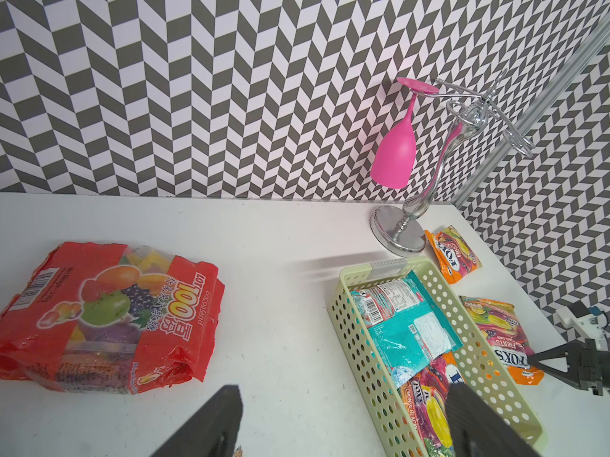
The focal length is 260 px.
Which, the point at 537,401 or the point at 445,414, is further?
the point at 537,401

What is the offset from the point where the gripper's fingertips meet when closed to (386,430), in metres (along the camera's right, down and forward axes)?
(0.093, 0.184, 0.211)

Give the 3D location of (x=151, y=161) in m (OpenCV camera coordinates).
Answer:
(-0.241, -0.098, 0.438)

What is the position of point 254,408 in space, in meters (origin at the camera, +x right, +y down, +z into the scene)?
(-0.059, 0.203, 0.303)

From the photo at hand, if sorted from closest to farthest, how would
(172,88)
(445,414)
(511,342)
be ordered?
(445,414)
(172,88)
(511,342)

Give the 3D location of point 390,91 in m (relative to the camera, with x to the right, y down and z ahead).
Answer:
(0.165, -0.244, 0.487)

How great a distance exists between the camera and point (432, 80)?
0.502 m

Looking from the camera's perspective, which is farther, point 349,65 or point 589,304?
point 589,304

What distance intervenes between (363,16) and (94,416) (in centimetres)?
56.3

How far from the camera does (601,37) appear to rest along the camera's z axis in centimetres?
55.6

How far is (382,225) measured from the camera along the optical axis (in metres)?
0.615

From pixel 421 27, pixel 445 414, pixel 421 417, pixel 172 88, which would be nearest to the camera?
pixel 421 417

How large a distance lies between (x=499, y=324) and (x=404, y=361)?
1.094ft

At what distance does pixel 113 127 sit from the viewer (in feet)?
1.285

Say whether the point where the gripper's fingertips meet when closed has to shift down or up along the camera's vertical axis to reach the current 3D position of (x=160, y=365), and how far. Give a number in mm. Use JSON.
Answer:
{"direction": "down", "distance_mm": 73}

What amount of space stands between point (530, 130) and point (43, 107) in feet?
3.439

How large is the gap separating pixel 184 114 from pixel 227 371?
34.5 cm

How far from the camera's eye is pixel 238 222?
49.9 cm

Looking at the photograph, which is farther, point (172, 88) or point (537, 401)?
point (537, 401)

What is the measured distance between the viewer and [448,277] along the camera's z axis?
1.903 ft

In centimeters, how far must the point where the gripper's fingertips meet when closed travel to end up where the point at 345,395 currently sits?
30.0

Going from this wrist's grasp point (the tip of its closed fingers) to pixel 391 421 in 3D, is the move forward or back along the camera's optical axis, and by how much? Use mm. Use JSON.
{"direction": "forward", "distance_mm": 199}

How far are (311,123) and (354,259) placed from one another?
0.264m

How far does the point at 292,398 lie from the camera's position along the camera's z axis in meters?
0.321

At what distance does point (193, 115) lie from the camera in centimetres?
41.0

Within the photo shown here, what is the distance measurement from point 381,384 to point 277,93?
42.3cm

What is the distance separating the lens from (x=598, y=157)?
581 millimetres
